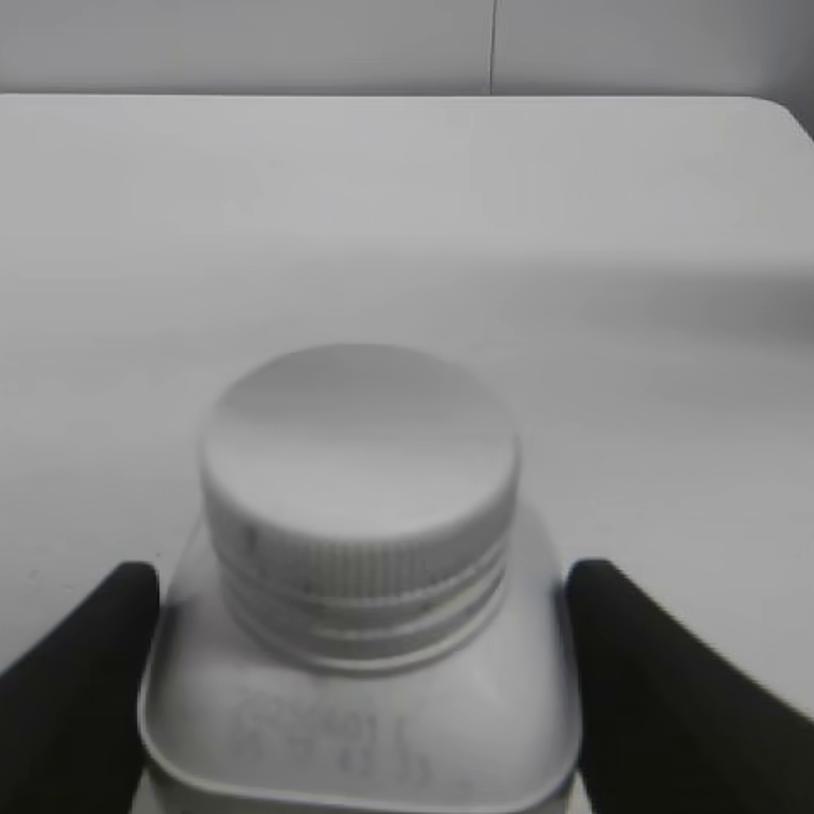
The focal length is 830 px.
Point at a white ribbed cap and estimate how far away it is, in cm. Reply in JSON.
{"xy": [362, 462], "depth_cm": 9.3}
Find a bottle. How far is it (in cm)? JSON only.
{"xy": [362, 652], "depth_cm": 9.1}
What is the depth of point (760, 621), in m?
0.218
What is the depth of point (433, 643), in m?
0.093
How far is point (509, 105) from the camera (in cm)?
56.9
